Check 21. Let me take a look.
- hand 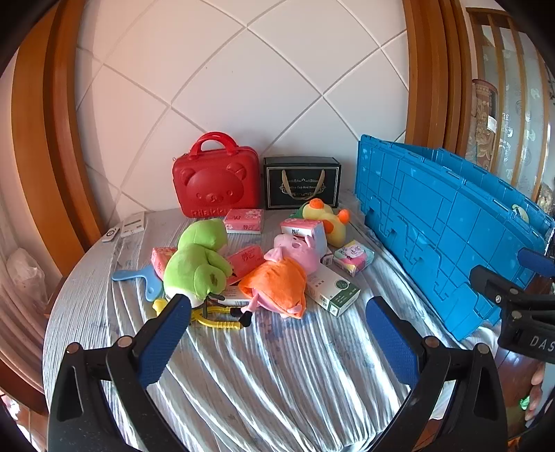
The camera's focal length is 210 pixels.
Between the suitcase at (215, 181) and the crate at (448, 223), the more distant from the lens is the suitcase.
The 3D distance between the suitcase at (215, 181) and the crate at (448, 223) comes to 61.3 cm.
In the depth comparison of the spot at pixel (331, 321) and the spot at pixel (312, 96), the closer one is the spot at pixel (331, 321).
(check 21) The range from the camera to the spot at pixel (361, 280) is 47.7 cm.
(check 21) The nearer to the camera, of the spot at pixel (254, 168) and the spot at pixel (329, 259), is the spot at pixel (329, 259).
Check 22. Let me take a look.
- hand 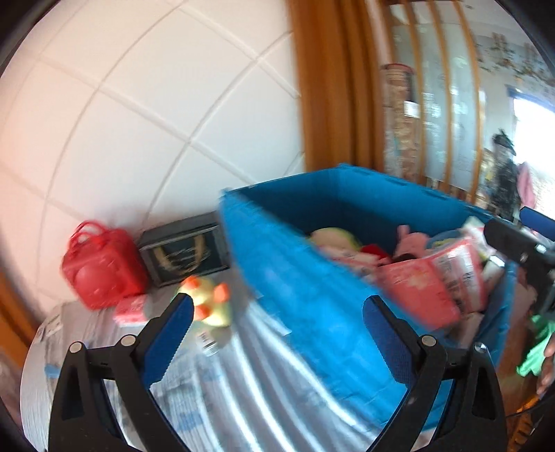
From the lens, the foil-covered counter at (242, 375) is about 37.0 cm away.
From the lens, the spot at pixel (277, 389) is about 33.6 cm away.
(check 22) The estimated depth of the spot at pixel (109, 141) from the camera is 47.4 cm.
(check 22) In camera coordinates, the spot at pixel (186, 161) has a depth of 64.7 cm.
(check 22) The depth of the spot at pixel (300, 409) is 29.2 cm.
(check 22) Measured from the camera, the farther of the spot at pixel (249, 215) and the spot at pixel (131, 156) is the spot at pixel (131, 156).
